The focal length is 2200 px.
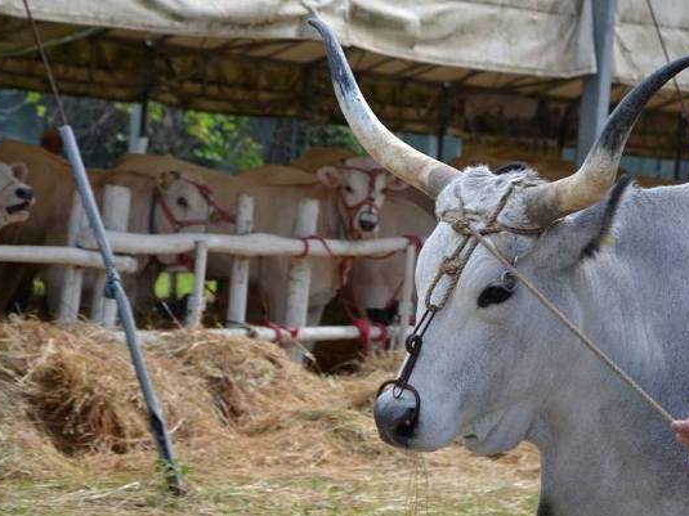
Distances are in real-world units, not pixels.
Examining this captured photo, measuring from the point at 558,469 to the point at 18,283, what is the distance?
34.4 ft

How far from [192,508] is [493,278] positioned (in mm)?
4195

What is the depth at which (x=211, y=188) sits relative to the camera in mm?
17817

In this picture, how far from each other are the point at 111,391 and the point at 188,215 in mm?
5523

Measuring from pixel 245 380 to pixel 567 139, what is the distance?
38.5 feet

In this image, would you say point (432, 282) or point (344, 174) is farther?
point (344, 174)

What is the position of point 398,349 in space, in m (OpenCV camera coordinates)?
(0.41, 0.69, 16.56)

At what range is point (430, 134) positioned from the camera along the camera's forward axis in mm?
24668

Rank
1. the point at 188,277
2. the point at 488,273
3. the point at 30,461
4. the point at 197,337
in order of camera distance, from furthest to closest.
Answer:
the point at 188,277 → the point at 197,337 → the point at 30,461 → the point at 488,273

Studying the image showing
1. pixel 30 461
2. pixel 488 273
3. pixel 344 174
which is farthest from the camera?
pixel 344 174

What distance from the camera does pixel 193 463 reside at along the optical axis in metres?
11.4

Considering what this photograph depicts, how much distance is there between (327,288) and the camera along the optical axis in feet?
58.3

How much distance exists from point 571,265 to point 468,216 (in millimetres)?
308

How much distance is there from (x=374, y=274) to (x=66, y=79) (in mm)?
4371

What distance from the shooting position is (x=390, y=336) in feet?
54.8

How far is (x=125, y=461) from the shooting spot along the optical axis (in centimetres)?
1114

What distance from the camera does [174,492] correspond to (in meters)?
10.1

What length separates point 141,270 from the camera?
16986mm

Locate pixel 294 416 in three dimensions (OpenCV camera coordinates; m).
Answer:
(-0.30, 0.93, 13.00)

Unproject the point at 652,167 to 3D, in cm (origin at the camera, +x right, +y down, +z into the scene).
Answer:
(519, -152, 3714)

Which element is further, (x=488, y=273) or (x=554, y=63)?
(x=554, y=63)

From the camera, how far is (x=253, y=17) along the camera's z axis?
1251cm

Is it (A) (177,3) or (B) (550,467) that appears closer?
(B) (550,467)
